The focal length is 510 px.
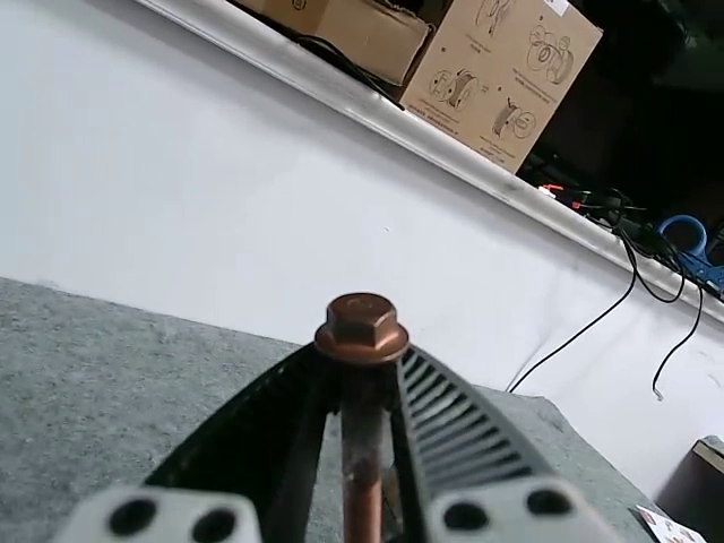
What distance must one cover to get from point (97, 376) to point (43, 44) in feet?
0.76

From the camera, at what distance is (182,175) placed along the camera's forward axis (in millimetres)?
430

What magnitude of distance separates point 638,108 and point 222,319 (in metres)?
0.81

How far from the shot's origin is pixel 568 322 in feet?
2.68

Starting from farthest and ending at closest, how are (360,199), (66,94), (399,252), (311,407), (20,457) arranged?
1. (399,252)
2. (360,199)
3. (66,94)
4. (20,457)
5. (311,407)

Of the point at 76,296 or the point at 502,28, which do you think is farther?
the point at 502,28

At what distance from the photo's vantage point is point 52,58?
353mm

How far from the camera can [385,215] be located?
55.6 cm

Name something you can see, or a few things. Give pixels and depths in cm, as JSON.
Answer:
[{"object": "copper bolt", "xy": [362, 328], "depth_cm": 10.4}]

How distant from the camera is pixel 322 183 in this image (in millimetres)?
500

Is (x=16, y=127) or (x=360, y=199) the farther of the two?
(x=360, y=199)

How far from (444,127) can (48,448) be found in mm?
462

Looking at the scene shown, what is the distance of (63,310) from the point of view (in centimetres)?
42.4

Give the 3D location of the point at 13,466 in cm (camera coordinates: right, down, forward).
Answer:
(-18.0, 10.0, 26.4)

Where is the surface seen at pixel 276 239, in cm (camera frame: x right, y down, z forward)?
(-8.3, -3.3, 50.2)

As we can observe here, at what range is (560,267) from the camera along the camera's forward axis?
74.8cm

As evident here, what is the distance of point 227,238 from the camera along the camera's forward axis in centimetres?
47.5

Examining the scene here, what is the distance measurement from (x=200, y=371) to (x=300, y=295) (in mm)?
143
